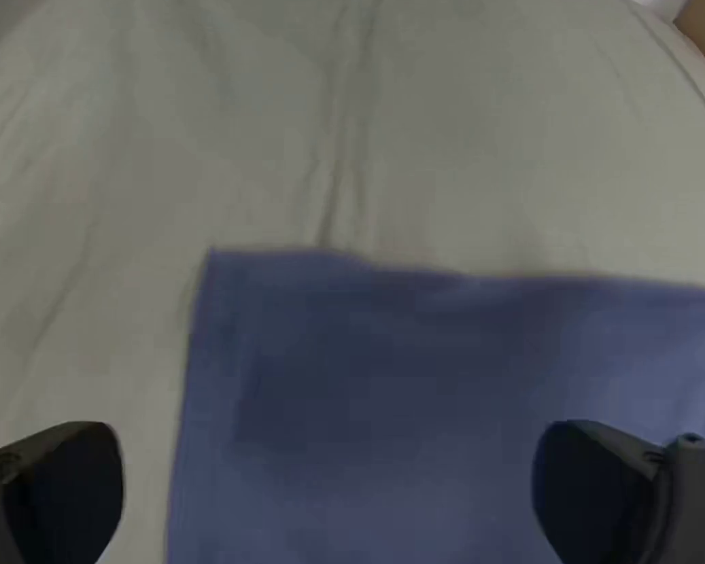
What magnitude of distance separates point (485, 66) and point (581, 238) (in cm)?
16.5

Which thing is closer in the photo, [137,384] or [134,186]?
[137,384]

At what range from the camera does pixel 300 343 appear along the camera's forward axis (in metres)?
0.154

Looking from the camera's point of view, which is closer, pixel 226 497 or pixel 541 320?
pixel 226 497

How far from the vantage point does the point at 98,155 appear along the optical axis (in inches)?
7.05

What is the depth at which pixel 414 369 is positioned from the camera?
156 mm

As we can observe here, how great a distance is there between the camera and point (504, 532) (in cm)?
13.0

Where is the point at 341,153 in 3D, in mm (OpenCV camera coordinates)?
(-5, -69, 201)

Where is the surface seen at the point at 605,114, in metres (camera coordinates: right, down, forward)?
(0.226, -0.141, 0.274)

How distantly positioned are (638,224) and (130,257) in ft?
1.002

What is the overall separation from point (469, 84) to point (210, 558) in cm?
31.4

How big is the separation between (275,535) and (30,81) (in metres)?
0.340

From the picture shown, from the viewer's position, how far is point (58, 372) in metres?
0.130

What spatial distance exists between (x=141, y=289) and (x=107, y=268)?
2.2cm

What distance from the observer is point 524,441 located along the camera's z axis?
0.148m

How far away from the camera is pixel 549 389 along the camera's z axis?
0.526ft

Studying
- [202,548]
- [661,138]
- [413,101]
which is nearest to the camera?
[202,548]

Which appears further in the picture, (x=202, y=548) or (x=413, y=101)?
(x=413, y=101)

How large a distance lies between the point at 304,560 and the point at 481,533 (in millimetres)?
69

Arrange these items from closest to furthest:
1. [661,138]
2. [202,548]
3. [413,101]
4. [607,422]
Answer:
[202,548] → [607,422] → [413,101] → [661,138]

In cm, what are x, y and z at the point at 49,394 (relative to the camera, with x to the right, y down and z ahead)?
(-12.5, 5.0, 12.5)

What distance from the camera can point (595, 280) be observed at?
191mm

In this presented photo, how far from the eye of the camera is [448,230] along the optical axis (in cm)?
19.0
